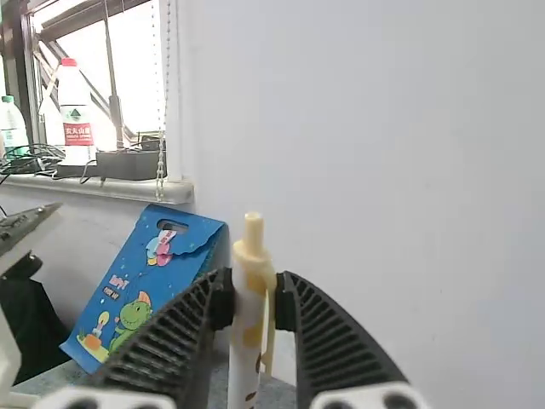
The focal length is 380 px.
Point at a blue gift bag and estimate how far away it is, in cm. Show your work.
Location: (146, 290)
Edge pixels: (74, 326), (208, 218)
Span in the image = sqrt((208 - 74)^2 + (326 - 218)^2) = 172 px
Real span ≈ 27.5 cm
Depth = focal length * real span / span in the image = 380 * 27.5 / 172 = 60.8 cm
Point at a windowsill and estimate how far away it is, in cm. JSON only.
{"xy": [110, 187], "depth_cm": 69.7}
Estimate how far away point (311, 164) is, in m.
0.487
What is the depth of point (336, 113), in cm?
45.9
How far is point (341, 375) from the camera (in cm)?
8.1
